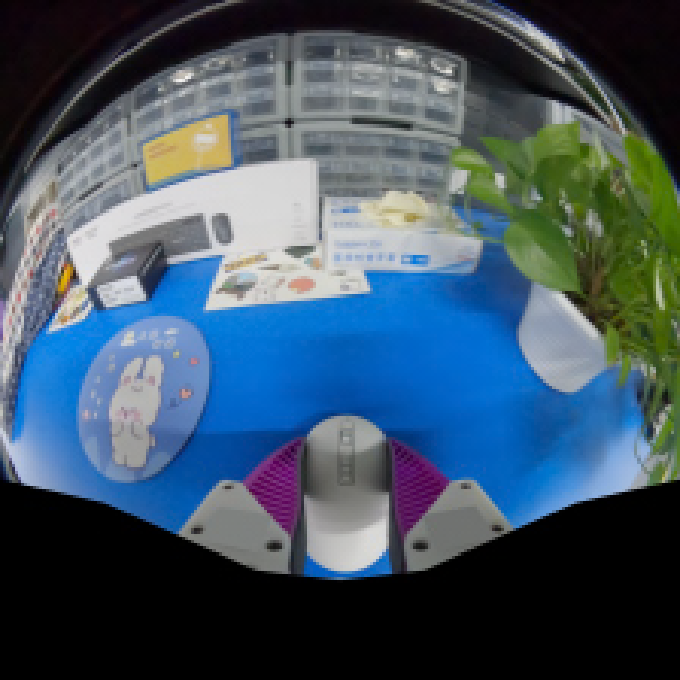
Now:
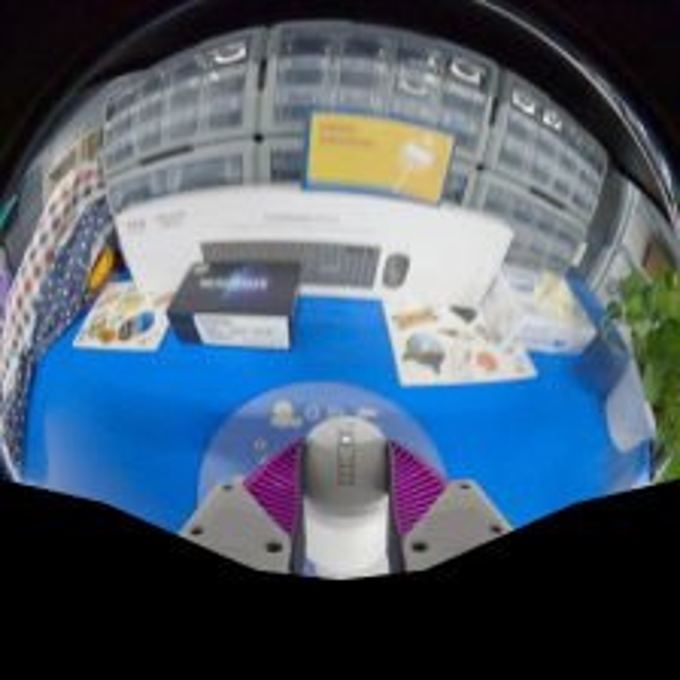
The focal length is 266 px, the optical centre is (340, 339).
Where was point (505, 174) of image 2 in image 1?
[317, 118]
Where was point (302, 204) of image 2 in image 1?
[151, 201]
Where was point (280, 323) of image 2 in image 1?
[133, 280]
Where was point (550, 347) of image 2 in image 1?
[404, 264]
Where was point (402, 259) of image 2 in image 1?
[222, 218]
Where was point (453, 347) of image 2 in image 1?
[269, 277]
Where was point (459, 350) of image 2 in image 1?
[274, 279]
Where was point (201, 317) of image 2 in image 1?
[101, 288]
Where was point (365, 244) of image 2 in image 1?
[192, 214]
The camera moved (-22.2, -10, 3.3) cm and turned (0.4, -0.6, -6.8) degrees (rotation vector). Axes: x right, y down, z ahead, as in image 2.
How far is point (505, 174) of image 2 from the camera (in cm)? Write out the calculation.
Match in image 1: (317, 118)
Lens distortion: too large to triangulate
Estimated depth ≈ 25.8 cm
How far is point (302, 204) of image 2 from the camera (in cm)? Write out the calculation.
Match in image 1: (151, 201)
Lens distortion: too large to triangulate
Estimated depth ≈ 25.3 cm
